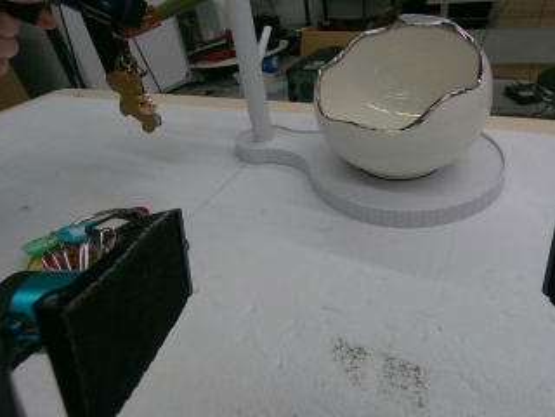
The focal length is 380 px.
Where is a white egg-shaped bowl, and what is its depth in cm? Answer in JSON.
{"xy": [403, 91], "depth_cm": 33.3}
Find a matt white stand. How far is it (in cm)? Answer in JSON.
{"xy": [434, 200], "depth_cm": 27.7}
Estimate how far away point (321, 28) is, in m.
2.573
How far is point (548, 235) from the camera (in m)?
0.257
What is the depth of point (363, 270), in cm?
24.5
